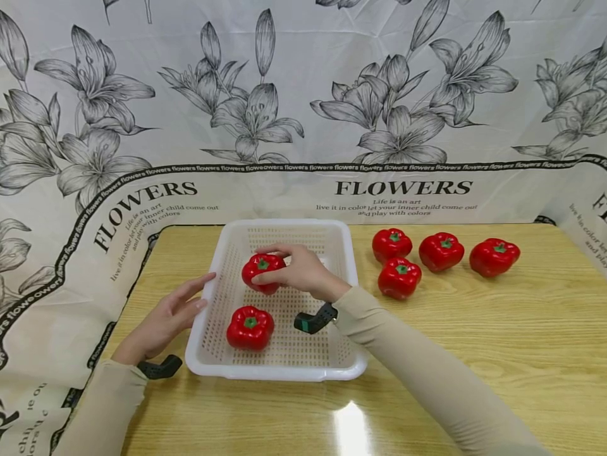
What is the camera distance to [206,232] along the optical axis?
30.90 inches

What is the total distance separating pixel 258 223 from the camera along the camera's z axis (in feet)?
2.203

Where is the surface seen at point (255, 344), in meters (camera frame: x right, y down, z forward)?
(-0.078, 0.211, 0.495)

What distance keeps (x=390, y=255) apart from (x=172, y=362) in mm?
448

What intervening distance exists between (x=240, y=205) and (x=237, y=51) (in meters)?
0.366

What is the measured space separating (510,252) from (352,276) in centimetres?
32.1

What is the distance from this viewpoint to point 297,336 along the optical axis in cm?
56.0

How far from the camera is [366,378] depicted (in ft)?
1.684

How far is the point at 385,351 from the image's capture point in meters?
0.396

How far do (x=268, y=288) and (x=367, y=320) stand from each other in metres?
0.207

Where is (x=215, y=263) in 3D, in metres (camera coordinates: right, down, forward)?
(-0.168, 0.076, 0.577)

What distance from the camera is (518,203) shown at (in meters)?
0.734

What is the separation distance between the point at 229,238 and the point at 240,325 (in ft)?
0.699

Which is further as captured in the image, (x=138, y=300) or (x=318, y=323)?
(x=138, y=300)

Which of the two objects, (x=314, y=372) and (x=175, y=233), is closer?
(x=314, y=372)

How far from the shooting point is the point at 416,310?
617 mm

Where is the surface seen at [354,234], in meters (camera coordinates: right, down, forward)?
(0.128, 0.018, 0.768)

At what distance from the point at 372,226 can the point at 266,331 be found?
41.7 cm

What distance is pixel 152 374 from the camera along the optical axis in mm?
451

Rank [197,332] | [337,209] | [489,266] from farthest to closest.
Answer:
[337,209] > [489,266] > [197,332]

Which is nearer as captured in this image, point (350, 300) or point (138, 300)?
point (350, 300)

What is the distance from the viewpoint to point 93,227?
1.838 feet

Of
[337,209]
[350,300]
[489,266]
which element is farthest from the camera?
[337,209]
